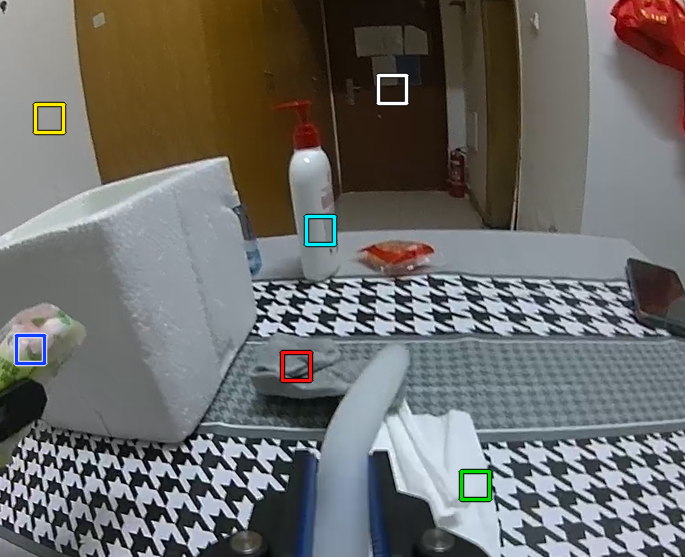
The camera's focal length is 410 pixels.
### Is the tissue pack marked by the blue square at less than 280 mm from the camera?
Yes.

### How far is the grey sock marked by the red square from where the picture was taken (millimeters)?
283 mm.

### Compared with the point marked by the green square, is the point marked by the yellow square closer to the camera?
No.

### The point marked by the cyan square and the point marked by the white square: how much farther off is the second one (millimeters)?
3097 mm.

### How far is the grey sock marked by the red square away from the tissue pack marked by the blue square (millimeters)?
183 mm.

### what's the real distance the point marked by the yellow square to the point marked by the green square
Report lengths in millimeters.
1705 mm.

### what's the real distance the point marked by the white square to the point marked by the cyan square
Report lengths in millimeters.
3580 mm.

